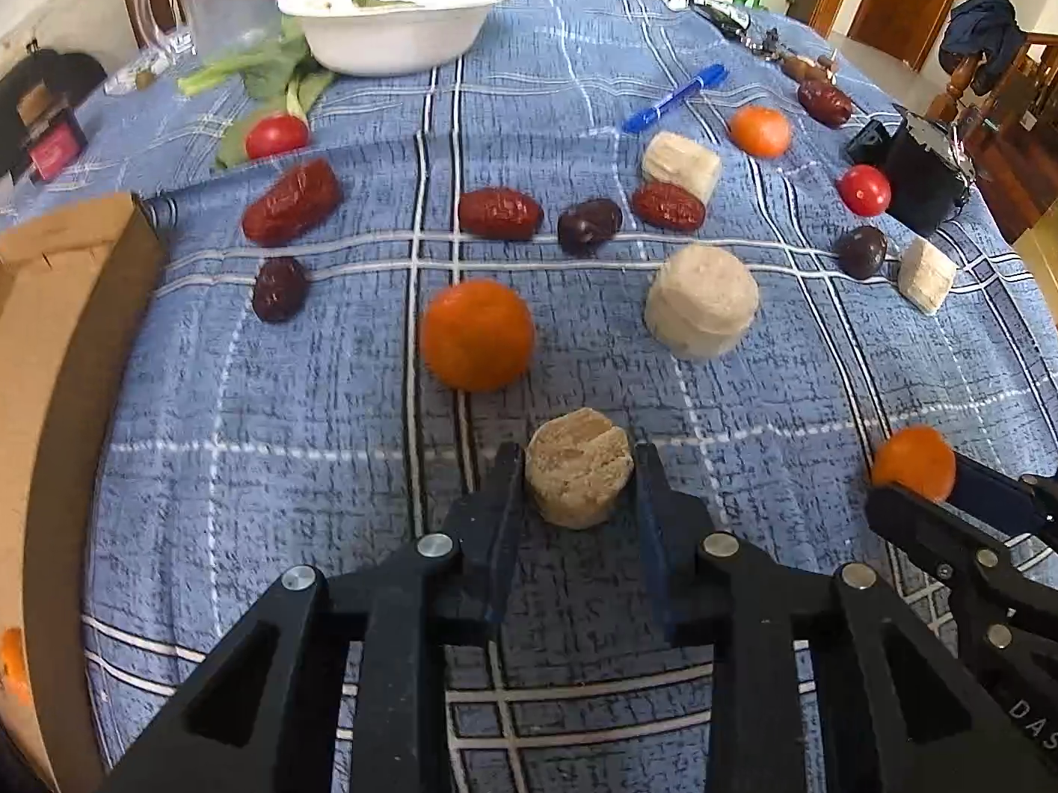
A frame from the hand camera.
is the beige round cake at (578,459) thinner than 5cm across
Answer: yes
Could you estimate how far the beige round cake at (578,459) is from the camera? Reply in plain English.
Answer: Looking through the camera, the beige round cake at (578,459) is about 11.2cm away.
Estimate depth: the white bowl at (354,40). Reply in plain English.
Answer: From the lens, the white bowl at (354,40) is about 19.4cm away.
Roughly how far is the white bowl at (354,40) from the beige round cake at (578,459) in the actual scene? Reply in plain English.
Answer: The Euclidean distance from the white bowl at (354,40) to the beige round cake at (578,459) measures 24.5cm.
